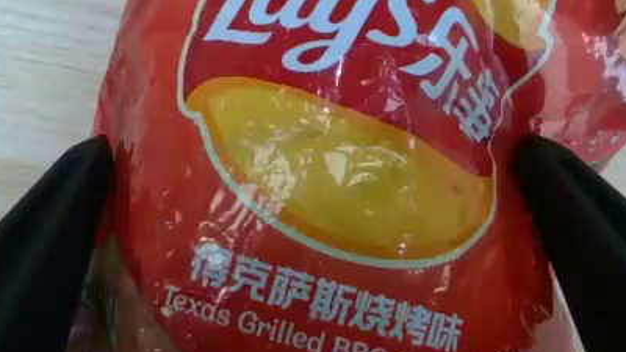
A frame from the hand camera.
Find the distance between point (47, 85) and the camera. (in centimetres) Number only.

15.9

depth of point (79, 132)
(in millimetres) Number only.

160

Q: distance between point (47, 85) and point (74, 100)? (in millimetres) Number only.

10

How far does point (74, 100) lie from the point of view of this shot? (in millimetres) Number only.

160

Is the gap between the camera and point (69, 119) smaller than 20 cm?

Yes

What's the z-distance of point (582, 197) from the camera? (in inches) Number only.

3.9

